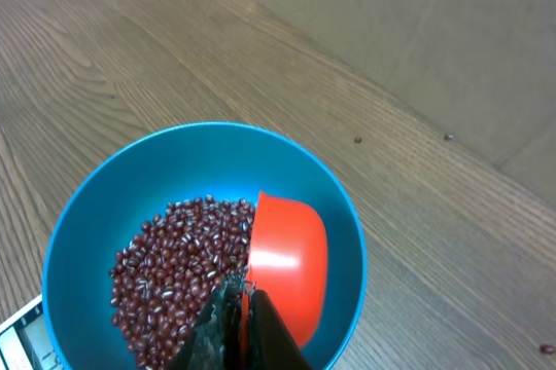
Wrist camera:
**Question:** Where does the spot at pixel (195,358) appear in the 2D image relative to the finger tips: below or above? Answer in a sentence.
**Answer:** The spot at pixel (195,358) appears below the finger tips in the 2D image.

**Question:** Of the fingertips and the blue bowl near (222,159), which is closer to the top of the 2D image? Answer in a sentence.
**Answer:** The blue bowl near (222,159) is nearer the top of the 2D image than the fingertips.

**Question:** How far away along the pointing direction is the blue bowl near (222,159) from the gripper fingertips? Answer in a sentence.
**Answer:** Moving straight along its axis, the tool tip reaches the level of the blue bowl after 153 mm.

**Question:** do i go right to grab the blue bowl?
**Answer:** nope

